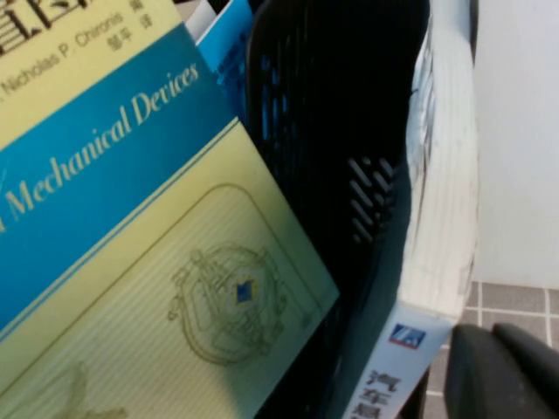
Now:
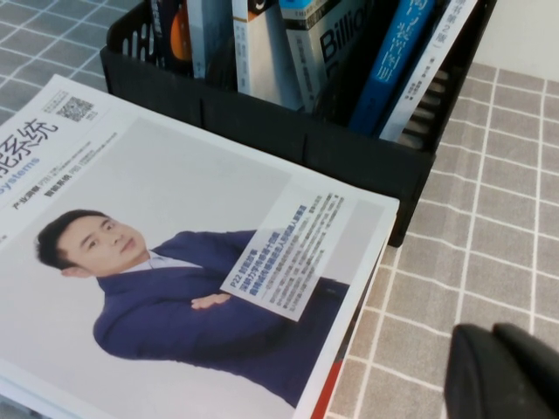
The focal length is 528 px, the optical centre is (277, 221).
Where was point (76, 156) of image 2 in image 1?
out of view
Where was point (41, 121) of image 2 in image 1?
out of view
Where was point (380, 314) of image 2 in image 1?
out of view
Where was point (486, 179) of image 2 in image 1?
out of view
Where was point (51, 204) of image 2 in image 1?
out of view
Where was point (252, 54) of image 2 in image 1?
out of view
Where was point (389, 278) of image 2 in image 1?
out of view
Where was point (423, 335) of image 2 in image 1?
out of view
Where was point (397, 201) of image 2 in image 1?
out of view
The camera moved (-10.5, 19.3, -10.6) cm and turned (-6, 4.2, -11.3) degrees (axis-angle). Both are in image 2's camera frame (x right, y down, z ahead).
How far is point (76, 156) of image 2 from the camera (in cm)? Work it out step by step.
Match in image 1: out of view, so can't triangulate
Estimated depth ≈ 38.1 cm
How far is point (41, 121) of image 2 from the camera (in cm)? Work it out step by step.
Match in image 1: out of view, so can't triangulate
Estimated depth ≈ 40.1 cm
